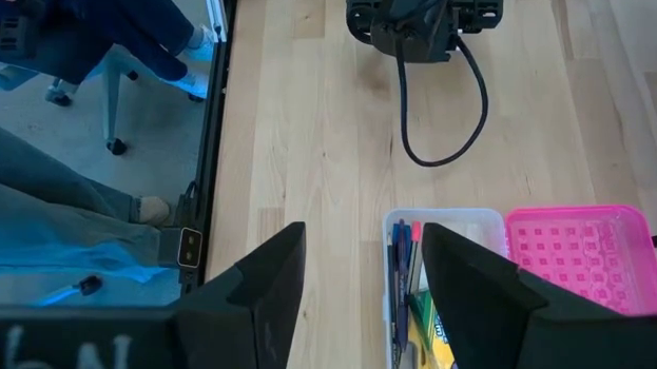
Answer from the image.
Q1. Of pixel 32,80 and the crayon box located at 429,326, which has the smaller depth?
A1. That's the crayon box located at 429,326.

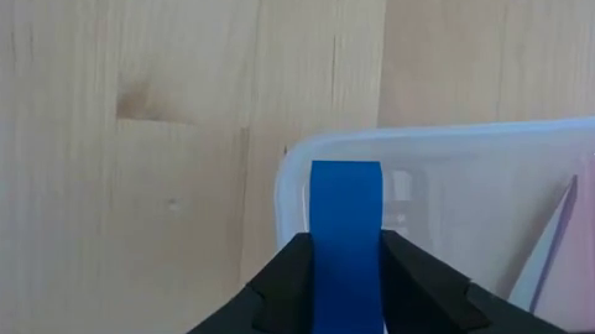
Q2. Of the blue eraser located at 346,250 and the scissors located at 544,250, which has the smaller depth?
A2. That's the blue eraser.

